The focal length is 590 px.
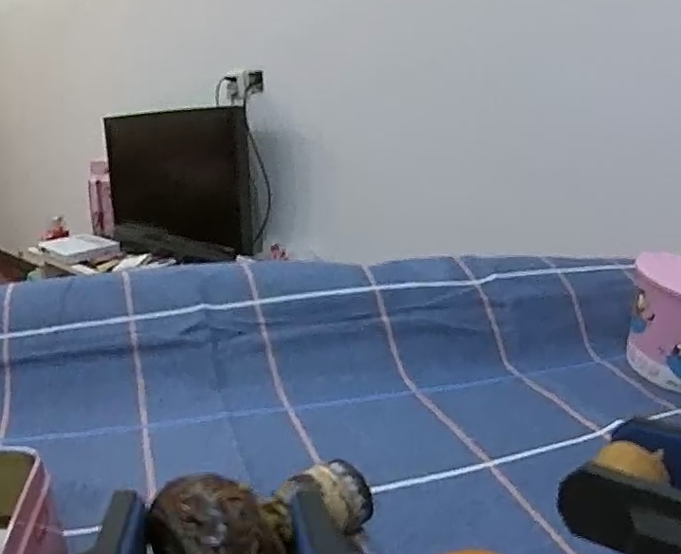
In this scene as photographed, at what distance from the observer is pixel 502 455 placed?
31.0cm

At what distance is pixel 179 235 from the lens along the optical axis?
6.183 ft

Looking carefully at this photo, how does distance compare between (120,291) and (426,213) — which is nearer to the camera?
(120,291)

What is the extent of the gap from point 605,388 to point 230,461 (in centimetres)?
28.1

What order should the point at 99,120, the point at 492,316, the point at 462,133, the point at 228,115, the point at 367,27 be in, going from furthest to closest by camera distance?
the point at 99,120
the point at 228,115
the point at 367,27
the point at 462,133
the point at 492,316

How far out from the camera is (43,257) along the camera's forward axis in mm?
2137

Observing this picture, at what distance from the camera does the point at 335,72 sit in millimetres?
1508

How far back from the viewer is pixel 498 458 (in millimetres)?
308

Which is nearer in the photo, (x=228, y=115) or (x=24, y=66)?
(x=228, y=115)

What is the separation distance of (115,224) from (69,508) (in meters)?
2.064

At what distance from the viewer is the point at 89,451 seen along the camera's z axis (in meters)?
0.289

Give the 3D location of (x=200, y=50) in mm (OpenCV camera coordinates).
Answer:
(-441, -788, 1844)

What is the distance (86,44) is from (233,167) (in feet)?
4.372

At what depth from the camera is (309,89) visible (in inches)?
62.19

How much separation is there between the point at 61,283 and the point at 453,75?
1105mm

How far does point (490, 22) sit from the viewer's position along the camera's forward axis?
1175 mm

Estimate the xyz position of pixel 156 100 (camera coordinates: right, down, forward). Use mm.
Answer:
(-676, -699, 2083)
